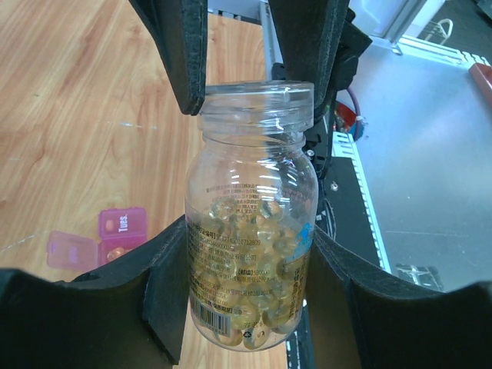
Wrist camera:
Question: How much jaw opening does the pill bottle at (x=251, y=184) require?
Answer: The real-world width of the pill bottle at (x=251, y=184) is close to 4.6 centimeters.

